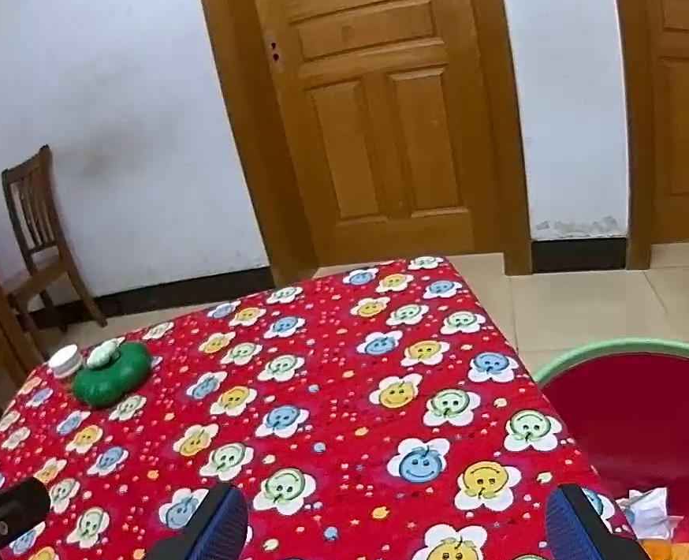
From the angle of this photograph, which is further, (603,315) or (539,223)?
(539,223)

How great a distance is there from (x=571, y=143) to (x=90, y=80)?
1.825 metres

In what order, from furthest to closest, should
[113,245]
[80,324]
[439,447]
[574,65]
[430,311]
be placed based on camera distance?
[80,324] > [113,245] > [574,65] > [430,311] > [439,447]

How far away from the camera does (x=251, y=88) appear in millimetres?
1676

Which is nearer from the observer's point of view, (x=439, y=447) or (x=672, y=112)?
(x=439, y=447)

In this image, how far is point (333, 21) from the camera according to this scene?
163.2 cm

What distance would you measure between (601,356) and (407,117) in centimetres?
150.1

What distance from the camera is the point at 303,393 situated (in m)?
0.374

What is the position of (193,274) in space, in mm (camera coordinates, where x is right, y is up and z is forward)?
(-647, 36, 2027)

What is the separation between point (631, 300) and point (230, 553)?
5.137ft

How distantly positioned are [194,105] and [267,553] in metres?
1.721

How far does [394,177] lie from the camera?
6.034ft

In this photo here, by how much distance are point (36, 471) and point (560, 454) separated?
0.438 m

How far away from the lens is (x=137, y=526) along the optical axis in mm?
279

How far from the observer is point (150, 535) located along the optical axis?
27.0 cm

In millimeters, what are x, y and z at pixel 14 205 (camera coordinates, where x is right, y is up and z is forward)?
(-1643, 439, 2009)

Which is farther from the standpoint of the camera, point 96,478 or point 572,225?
point 572,225

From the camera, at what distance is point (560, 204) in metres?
1.521

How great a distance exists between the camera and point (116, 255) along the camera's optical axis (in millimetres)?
2063

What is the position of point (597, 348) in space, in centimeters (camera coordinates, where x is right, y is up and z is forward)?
(22.0, -5.4, 38.2)

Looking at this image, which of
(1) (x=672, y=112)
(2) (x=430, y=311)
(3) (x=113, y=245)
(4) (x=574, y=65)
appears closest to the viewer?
(2) (x=430, y=311)

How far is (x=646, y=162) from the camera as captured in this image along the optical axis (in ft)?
4.497

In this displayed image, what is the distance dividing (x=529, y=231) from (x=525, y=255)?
0.290 feet
